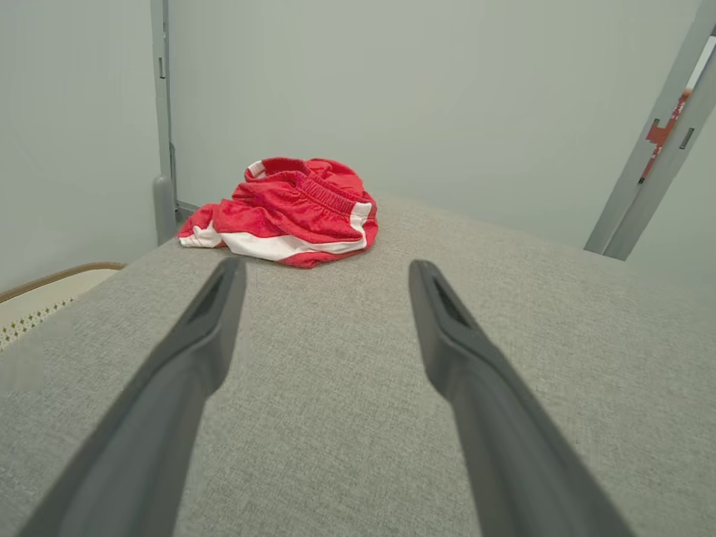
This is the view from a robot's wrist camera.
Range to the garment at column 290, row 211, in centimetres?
About 37.4cm from the camera.
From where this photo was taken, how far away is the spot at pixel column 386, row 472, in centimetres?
Estimated at 22.4cm.
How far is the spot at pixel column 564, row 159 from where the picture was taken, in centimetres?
It's about 75.7cm away.
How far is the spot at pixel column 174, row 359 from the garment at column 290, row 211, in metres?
Somewhere around 0.312m.
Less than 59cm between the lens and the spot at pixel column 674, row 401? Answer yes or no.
yes
